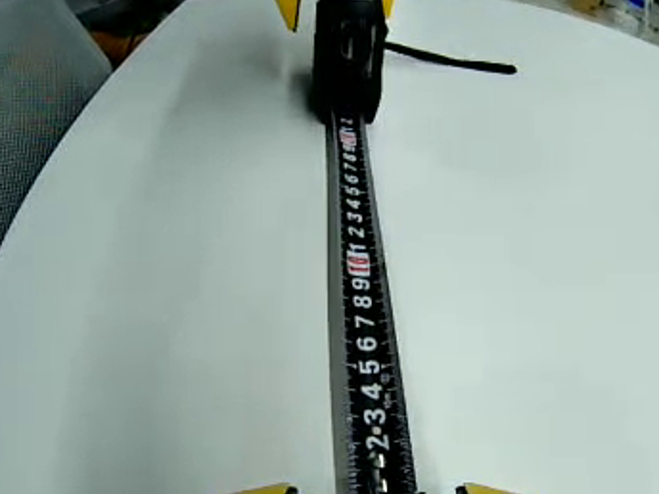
Which of these two is further from the camera: the surface at (627,180), the surface at (58,489)? surface at (627,180)
What is the depth value of the surface at (127,228) (meters)? Number only. 0.217
Distance, the surface at (297,370) to the surface at (627,180) (meters)? Number only. 0.273
Identify whichever of the surface at (89,489) and the surface at (642,129) lies farther from the camera. surface at (642,129)
which of the surface at (200,265) and the surface at (297,370) does the camera see from farther away surface at (200,265)
The surface at (89,489) and the surface at (642,129): distance (meters)? Number only. 0.496
Find the real distance, not the image one, between the surface at (127,228) and the surface at (200,265). I need it in meters. Number only. 0.060
